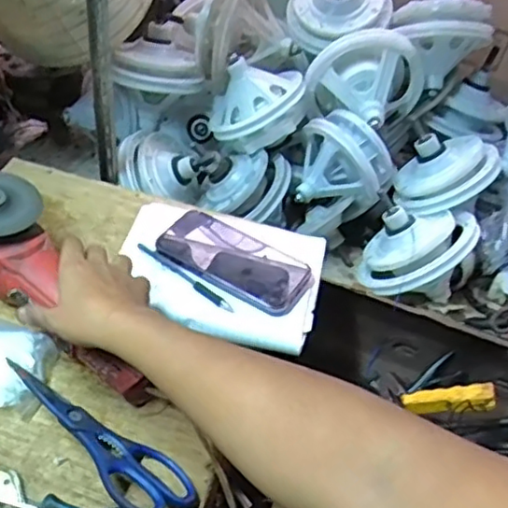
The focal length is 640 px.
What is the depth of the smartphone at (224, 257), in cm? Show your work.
Opposite edges: (168, 227), (301, 298)
True span across the line of sight ≈ 16.4 cm
Span in the image = sqrt((301 - 168)^2 + (298 - 227)^2) = 151 px
Depth = focal length * true span / span in the image = 640 * 16.4 / 151 = 69.5 cm
